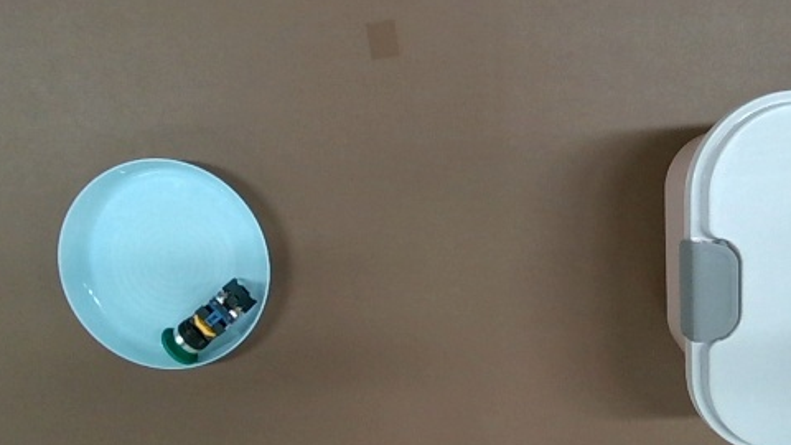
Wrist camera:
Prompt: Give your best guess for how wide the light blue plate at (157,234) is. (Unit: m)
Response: 0.188 m

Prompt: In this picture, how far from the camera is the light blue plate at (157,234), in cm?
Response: 56.4 cm

